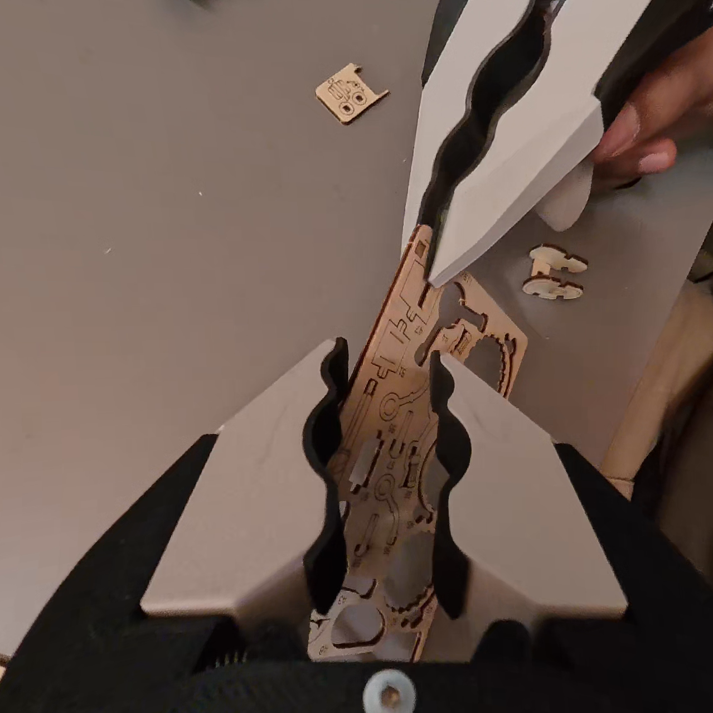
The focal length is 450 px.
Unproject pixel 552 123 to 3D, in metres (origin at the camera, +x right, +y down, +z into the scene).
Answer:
(0.054, -0.063, 0.124)

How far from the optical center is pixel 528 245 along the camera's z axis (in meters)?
0.233

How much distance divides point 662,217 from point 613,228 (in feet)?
0.115

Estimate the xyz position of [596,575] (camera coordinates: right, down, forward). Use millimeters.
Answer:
(36, 33, 62)

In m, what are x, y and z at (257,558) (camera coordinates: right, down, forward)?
(-0.015, 0.032, 0.069)

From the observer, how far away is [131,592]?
0.215ft

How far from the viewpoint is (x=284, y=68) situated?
235 millimetres

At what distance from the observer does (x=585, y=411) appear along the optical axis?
0.707 ft

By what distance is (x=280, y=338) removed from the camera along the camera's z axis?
20.4 centimetres

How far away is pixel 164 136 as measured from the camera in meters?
0.218

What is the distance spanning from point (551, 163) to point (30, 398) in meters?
0.202

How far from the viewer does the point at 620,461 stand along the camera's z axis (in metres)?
0.272

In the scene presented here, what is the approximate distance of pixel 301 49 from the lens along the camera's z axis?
0.239 metres

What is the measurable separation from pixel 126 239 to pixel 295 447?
156mm

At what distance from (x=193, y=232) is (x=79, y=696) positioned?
0.186m

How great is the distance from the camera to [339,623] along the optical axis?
0.163 m
